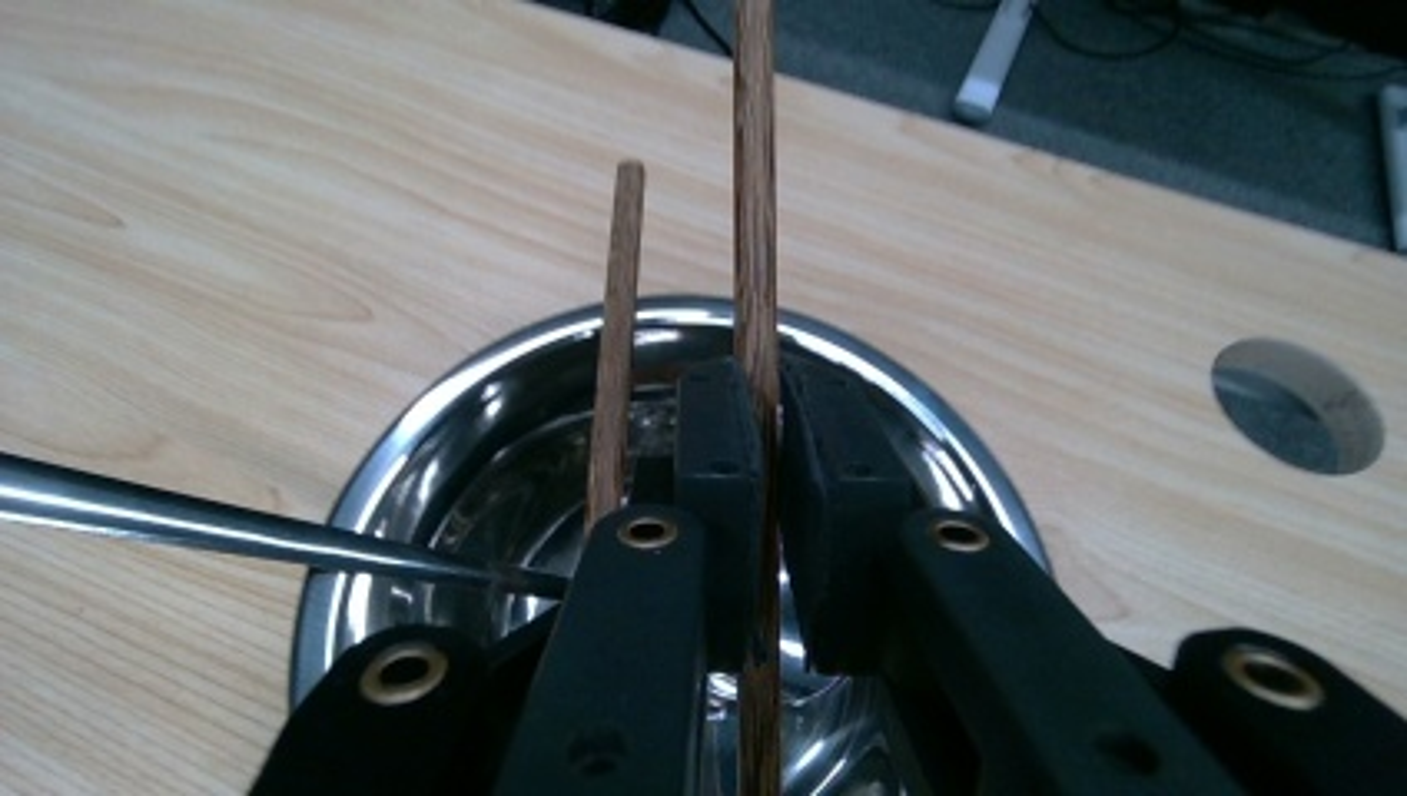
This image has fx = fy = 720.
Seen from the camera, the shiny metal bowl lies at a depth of sixteen centimetres.
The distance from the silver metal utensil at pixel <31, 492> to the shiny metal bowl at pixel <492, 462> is eight centimetres.
